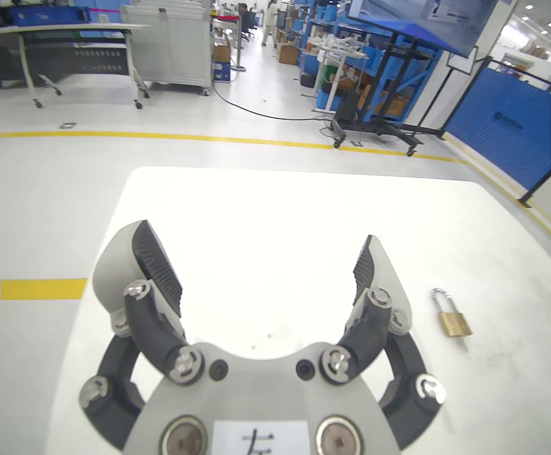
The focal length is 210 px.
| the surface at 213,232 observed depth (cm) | 33.9 |
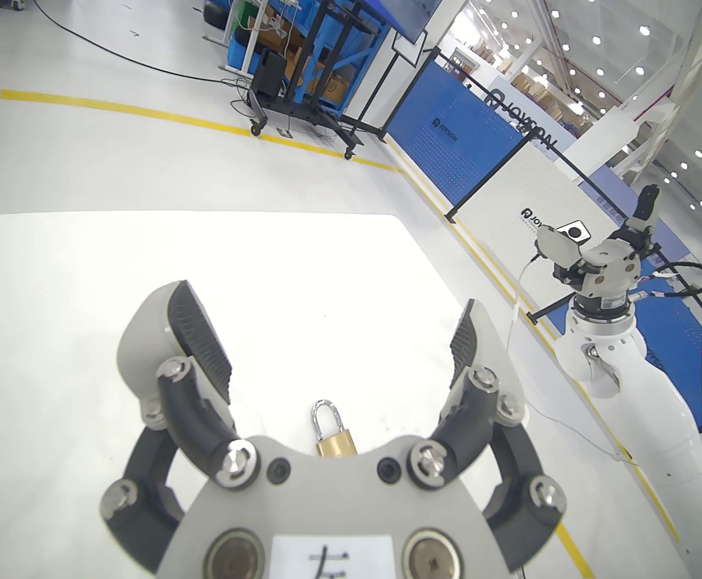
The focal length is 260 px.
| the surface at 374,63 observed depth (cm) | 264.5 |
